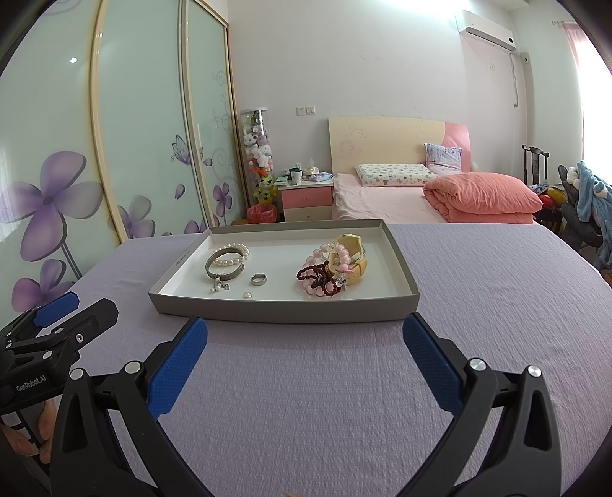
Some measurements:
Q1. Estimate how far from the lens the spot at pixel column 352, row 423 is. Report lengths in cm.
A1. 14.4

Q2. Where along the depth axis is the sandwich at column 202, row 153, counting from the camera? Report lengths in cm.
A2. Not found

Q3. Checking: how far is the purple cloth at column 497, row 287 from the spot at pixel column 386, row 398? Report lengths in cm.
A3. 23.4

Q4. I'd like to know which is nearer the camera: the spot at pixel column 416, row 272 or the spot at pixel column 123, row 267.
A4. spot at pixel column 416, row 272

